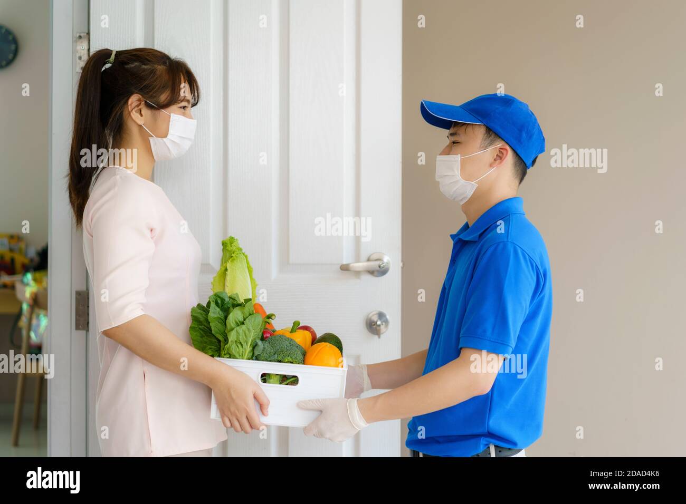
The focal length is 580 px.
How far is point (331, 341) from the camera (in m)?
1.35
